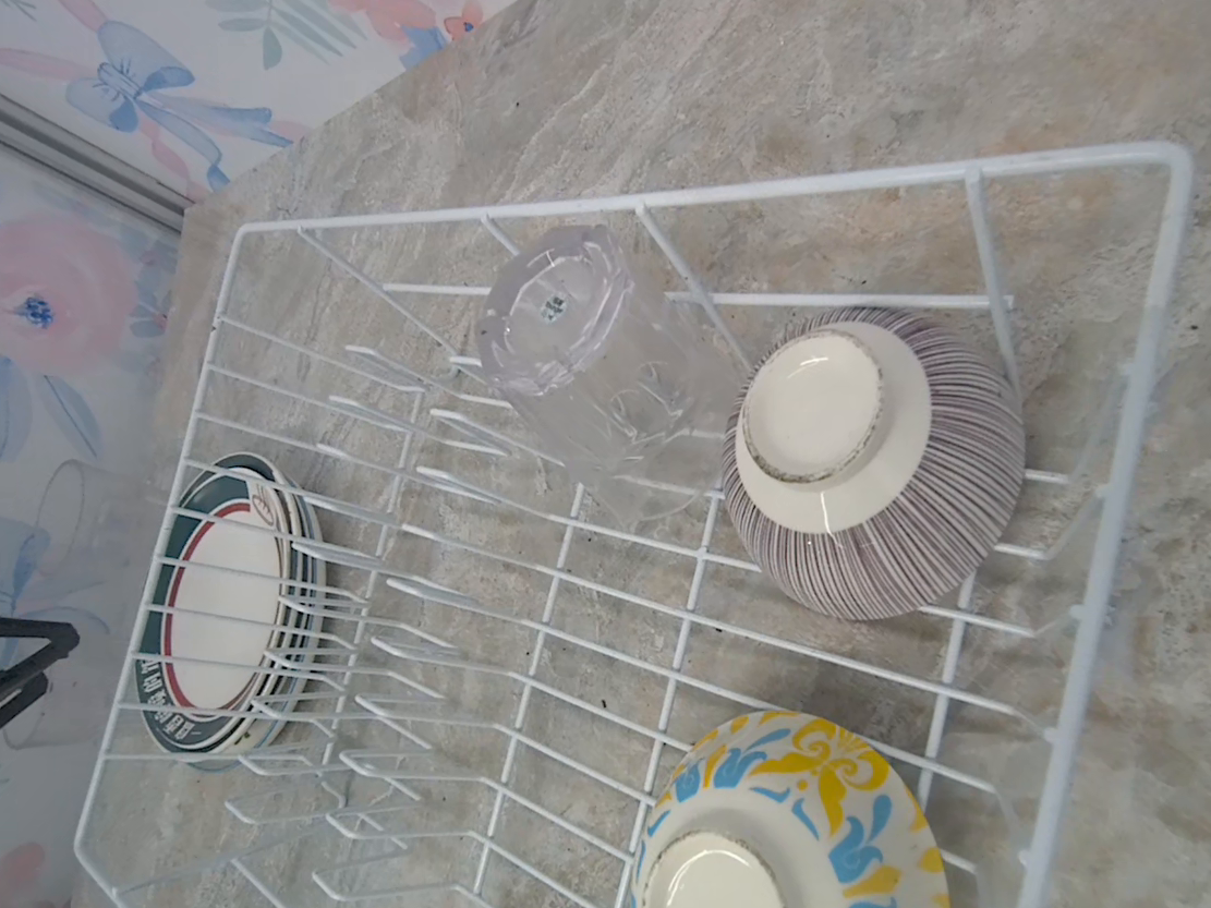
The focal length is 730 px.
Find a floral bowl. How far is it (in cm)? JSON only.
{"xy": [790, 880], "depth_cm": 22.2}
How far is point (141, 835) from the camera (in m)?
0.581
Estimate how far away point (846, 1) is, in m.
0.358
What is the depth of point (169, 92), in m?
0.621
